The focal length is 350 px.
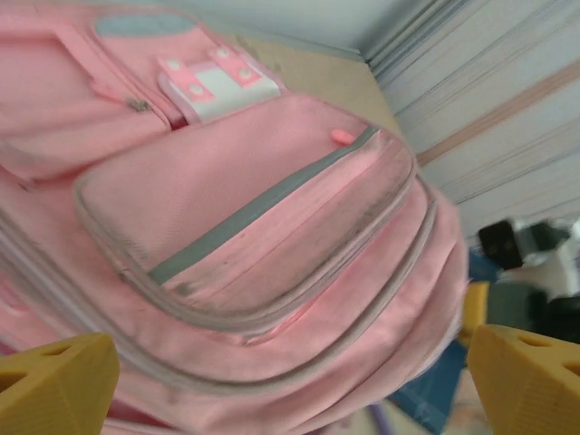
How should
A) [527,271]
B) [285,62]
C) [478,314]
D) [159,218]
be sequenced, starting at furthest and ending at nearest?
1. [285,62]
2. [527,271]
3. [478,314]
4. [159,218]

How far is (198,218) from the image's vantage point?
202mm

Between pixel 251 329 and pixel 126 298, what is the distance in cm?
6.2

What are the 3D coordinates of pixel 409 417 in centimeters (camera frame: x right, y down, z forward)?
(7.5, 12.3, 21.3)

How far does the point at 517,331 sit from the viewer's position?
0.085 metres

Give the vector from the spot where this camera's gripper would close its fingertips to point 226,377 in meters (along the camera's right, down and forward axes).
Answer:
(-0.029, 0.041, 0.069)

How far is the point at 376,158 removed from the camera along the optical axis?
0.257 m

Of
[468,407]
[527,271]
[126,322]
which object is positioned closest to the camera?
[126,322]

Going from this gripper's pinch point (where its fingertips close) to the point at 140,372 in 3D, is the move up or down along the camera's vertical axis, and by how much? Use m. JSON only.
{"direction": "down", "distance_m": 0.039}

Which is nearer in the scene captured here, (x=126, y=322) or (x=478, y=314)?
(x=126, y=322)

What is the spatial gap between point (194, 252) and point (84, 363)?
0.094 meters

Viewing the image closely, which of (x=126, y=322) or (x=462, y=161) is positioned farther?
(x=462, y=161)

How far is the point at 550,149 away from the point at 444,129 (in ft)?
0.615

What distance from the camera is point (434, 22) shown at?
0.693 m

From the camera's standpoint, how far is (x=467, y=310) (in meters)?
0.230

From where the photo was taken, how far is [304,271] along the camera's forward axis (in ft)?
0.611

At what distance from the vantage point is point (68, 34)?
27.8 centimetres

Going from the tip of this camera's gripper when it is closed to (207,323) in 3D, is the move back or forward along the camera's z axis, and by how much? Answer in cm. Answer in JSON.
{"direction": "forward", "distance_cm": 6.5}

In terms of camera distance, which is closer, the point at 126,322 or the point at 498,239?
the point at 126,322

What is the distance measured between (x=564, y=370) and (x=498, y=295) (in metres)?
0.193

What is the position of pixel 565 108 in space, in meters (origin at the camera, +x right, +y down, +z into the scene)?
(0.460, -0.176, 0.574)

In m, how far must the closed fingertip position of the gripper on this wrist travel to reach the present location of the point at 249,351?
0.083

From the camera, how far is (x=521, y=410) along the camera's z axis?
2.92 inches

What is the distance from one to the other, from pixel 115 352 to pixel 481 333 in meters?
0.096

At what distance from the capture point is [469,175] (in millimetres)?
698

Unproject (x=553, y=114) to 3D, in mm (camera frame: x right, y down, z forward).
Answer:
(449, -169, 587)

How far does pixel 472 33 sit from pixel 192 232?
0.699 metres
